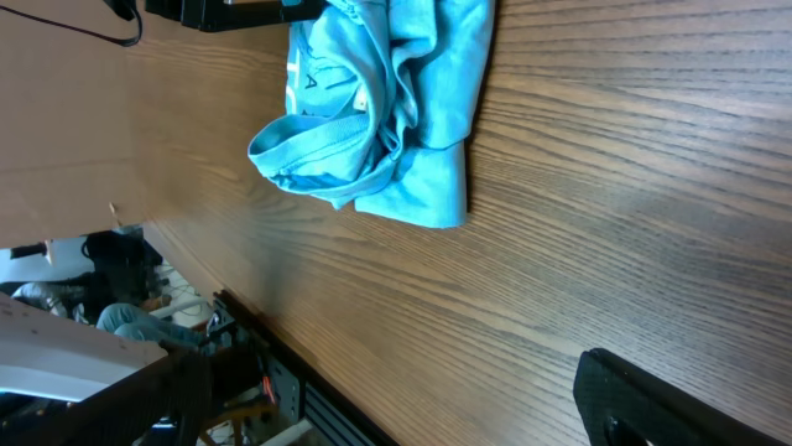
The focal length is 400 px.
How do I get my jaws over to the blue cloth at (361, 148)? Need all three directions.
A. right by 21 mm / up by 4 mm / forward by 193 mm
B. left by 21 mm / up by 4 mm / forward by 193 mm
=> B
